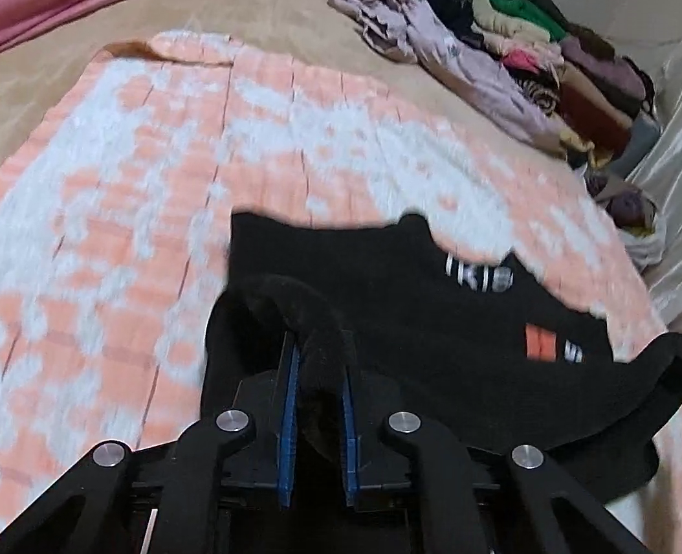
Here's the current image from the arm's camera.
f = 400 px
The distance from the camera to the point at 55,33 is 328 mm.
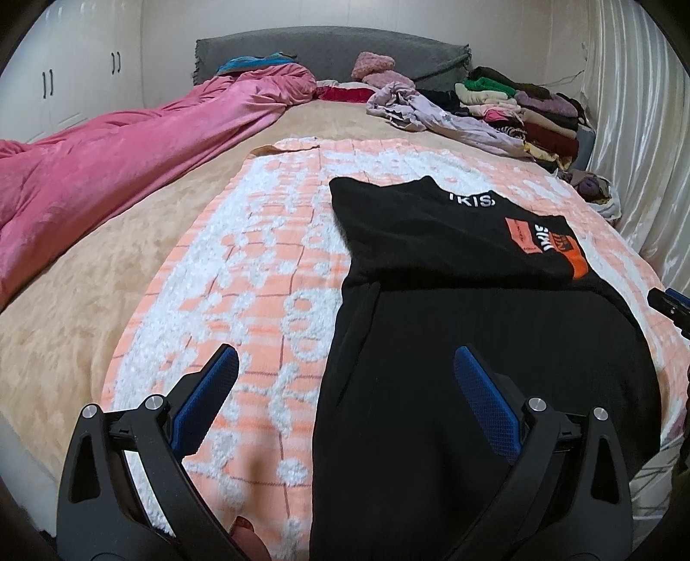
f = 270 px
The distance from the camera to the point at 186,190 is 397 mm.
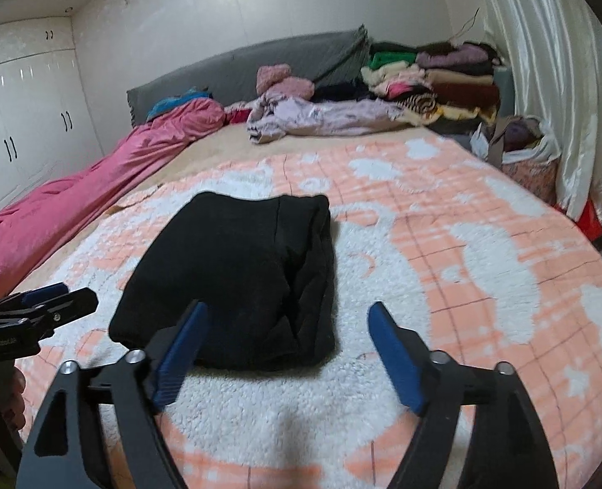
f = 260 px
The distance from the camera to the point at 242,41 is 1628 mm.
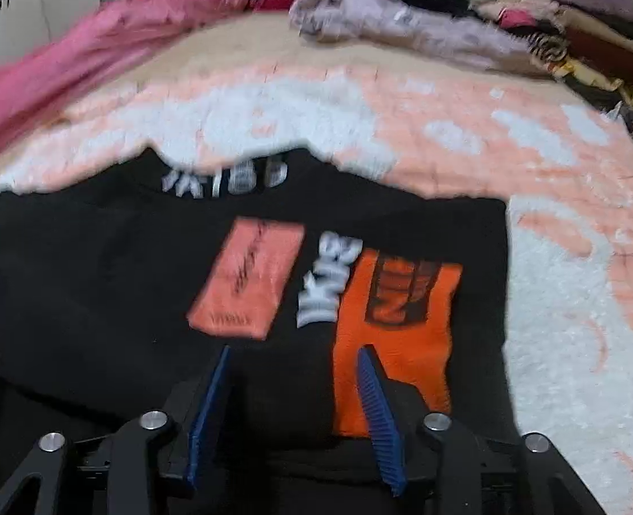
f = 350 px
The distance from the camera to the point at 166,378 is 131 mm.
